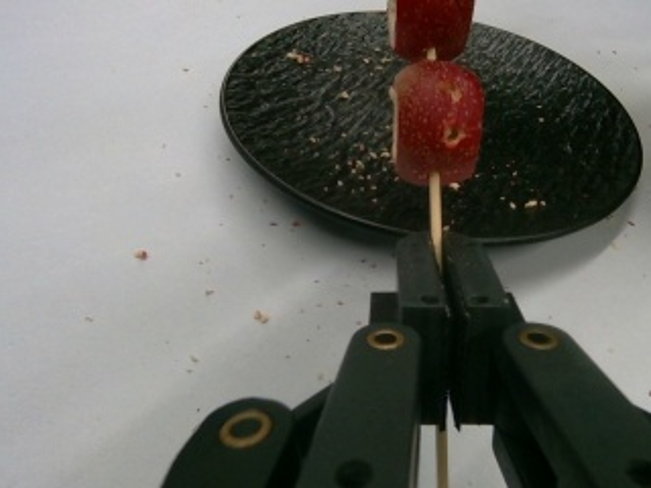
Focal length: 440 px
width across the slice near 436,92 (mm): 19
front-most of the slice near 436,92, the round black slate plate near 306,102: slice
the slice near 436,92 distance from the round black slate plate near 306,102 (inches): 5.9
